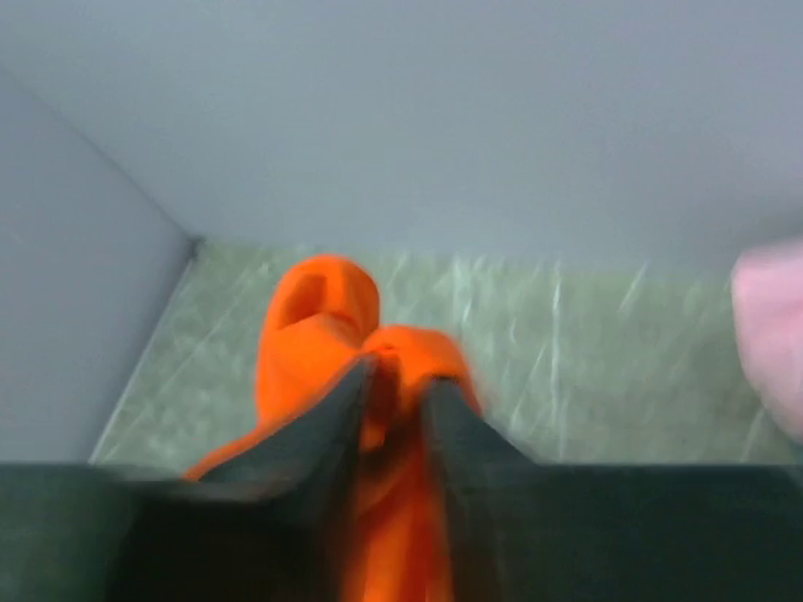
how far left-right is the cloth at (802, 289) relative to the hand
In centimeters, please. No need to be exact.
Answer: 29 centimeters to the right
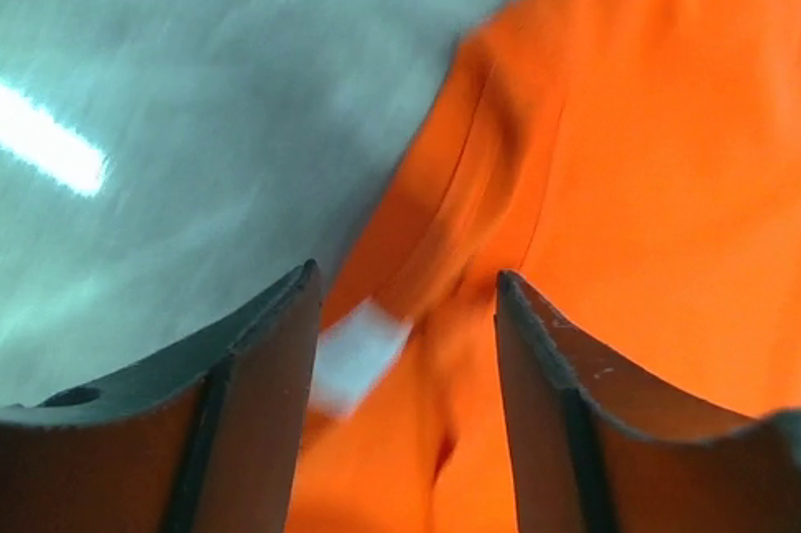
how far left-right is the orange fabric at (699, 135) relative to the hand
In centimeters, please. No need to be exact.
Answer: 10 centimeters to the right
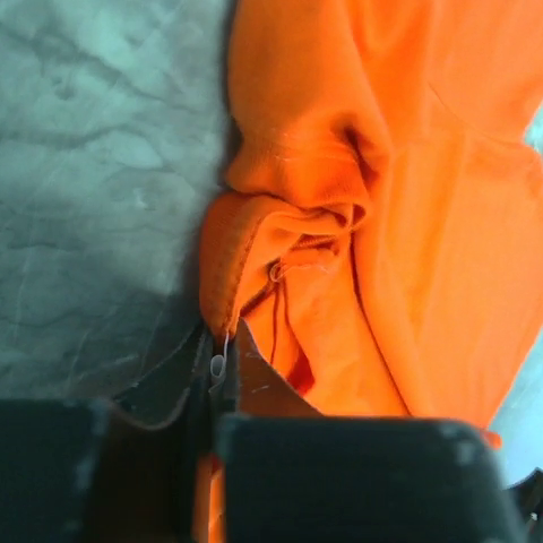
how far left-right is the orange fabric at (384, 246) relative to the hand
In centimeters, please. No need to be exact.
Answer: 7 centimeters to the right
